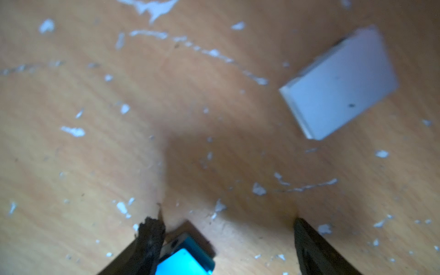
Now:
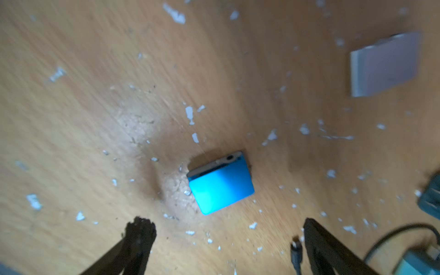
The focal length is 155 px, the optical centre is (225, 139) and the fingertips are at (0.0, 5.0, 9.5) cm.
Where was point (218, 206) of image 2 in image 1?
out of view
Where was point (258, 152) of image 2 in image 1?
[211, 226]
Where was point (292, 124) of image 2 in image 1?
[239, 188]
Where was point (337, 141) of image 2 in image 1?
[313, 191]
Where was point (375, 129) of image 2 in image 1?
[371, 160]
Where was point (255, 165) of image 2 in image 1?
[214, 240]
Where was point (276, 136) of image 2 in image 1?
[224, 205]
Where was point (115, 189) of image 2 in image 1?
out of view
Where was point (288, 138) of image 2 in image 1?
[241, 204]
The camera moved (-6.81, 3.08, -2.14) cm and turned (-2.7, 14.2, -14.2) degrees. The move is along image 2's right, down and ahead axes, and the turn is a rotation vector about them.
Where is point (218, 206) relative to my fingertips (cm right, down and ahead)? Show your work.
Same point in image 1: out of view, so can't triangulate
Estimated depth ≈ 10.8 cm
Right of the camera ≈ -0.5 cm
Down from the camera ≈ 4.4 cm
Offset = (right, down, depth) - fingertips = (-0.5, 4.4, 10.8) - (0.0, 5.0, 9.5) = (-0.5, -0.6, 1.3) cm
Between the fingers? maybe
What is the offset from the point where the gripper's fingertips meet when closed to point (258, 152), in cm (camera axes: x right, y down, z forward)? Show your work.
Same point in image 1: (211, 226)
Lens distortion: small
With the camera's turn undone = (211, 226) rotated by (2.7, -14.2, 14.2) degrees = (150, 211)
Shift in x = 150 - 258 = -108 px
Pixels from centre = 150 - 225 = -75 px
Depth = (focal length × move right - pixels from centre × move ahead) / shift = (155 × (-6.81) - (-75) × (-2.14)) / (-108) = (-1055.55 - 160.5) / (-108) = -1216.05 / (-108) = 11.3 cm
Right of the camera = (x - centre x) × depth / focal length = (258 - 225) × 11.3 / 155 = 2.4 cm
Down from the camera = (y - centre y) × depth / focal length = (152 - 139) × 11.3 / 155 = 0.9 cm
Offset = (right, down, depth) - fingertips = (2.4, 0.9, 11.3) - (0.0, 5.0, 9.5) = (2.4, -4.1, 1.8) cm
Between the fingers? no
